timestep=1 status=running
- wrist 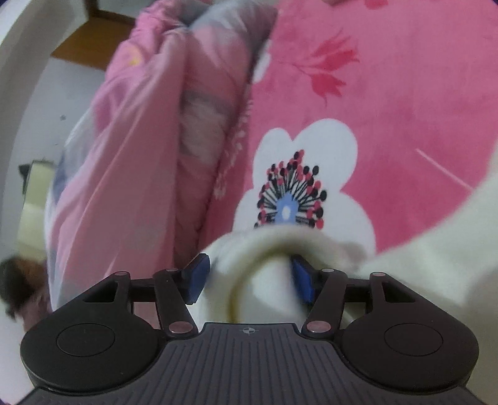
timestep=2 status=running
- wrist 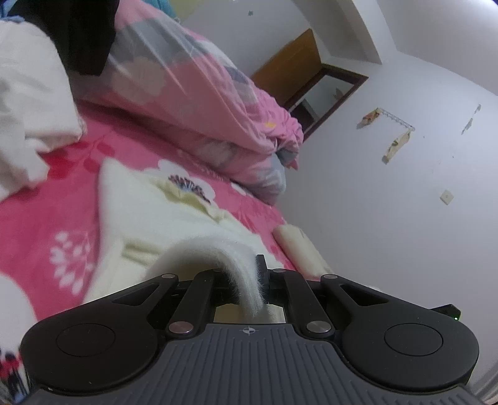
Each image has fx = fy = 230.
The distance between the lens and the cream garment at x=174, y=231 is 15.2 inches.
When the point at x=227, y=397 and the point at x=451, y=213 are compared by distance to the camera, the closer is the point at x=227, y=397.
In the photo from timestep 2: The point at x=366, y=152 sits 68.6 inches from the camera.
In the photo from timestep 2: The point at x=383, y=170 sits 62.7 inches from the camera.
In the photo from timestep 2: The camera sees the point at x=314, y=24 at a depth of 83.9 inches.
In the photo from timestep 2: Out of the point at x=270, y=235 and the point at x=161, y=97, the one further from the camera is the point at x=270, y=235.
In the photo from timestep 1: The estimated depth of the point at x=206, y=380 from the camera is 1.7 inches.
